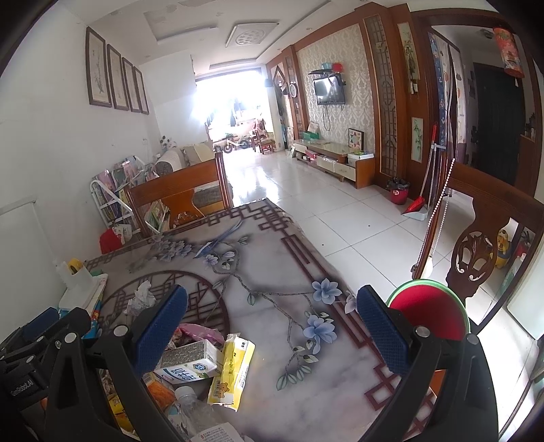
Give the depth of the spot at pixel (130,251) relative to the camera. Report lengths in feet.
I'd estimate 2.1ft.
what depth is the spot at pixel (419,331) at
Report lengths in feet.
Roughly 0.2ft from the viewpoint.
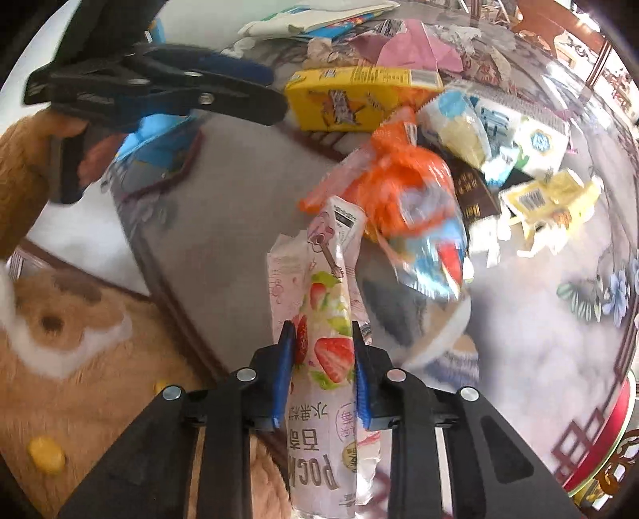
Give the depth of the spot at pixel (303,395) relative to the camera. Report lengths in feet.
I'd estimate 0.3ft.
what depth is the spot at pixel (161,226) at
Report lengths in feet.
Roughly 0.7ft from the viewpoint.
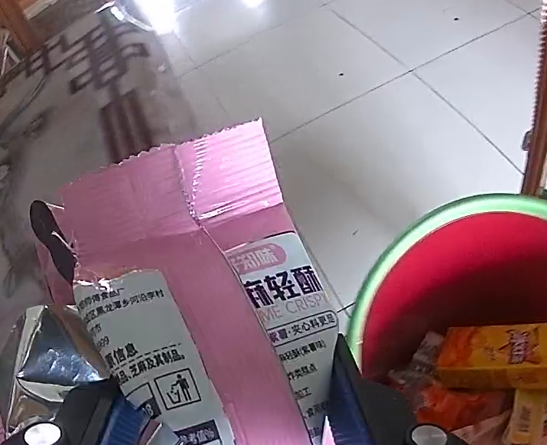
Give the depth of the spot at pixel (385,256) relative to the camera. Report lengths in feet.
I'd estimate 1.2ft.
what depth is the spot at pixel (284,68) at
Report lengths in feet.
Roughly 5.4ft from the viewpoint.
